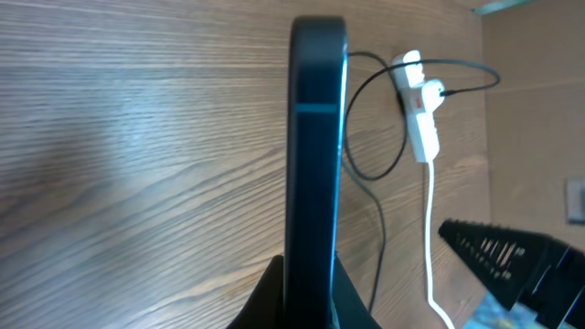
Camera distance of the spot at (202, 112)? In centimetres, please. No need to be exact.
30
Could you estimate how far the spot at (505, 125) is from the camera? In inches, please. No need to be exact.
33
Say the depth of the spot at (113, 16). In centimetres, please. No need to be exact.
24
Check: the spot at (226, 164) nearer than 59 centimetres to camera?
Yes.
